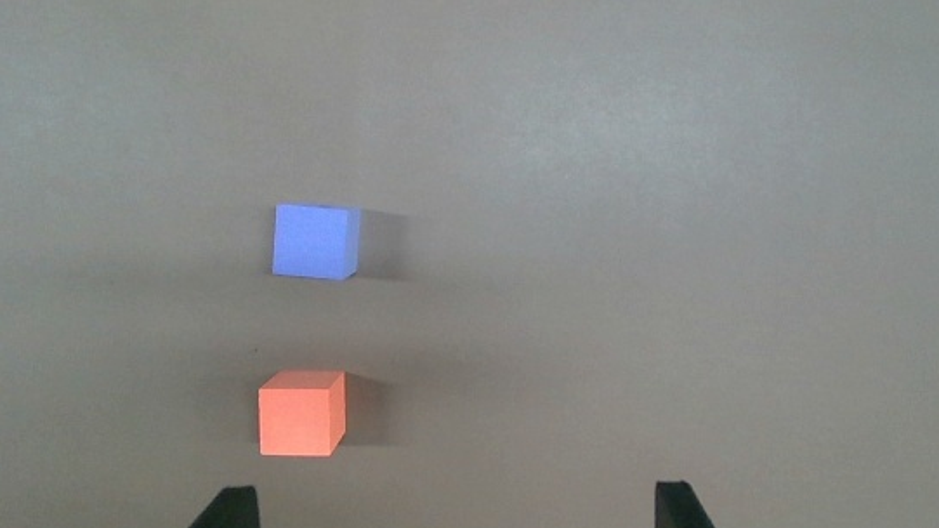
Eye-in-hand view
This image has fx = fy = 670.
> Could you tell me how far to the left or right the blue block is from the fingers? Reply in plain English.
From here, 5.6 inches to the left.
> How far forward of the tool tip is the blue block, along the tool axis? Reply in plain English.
15.8 inches ahead.
